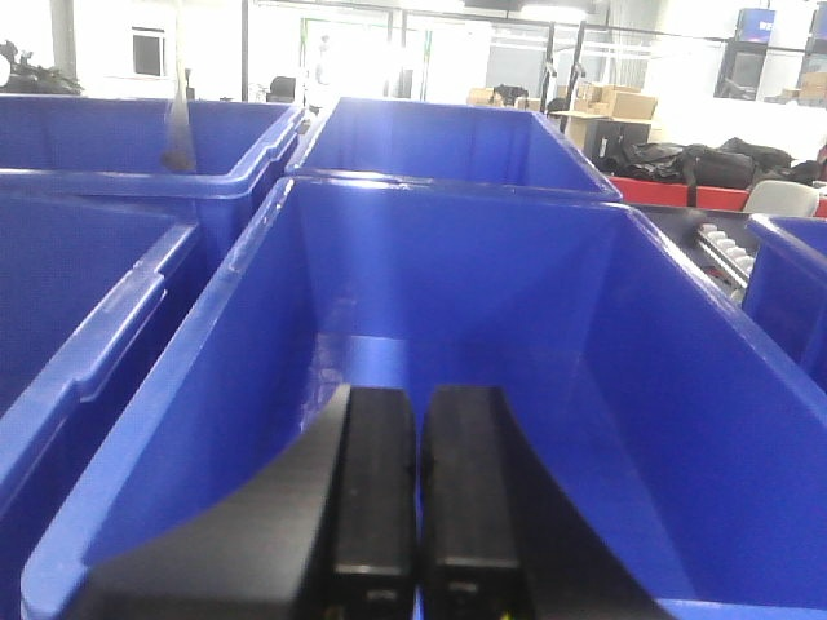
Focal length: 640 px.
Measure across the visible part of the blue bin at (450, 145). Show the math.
Physical size ≈ 34.1 cm
Endpoints: (311, 134), (585, 157)
Size in the image = √((585 - 311)² + (157 - 134)²) = 275 px
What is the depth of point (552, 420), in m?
0.58
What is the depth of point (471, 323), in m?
0.67
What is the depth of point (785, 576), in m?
0.34
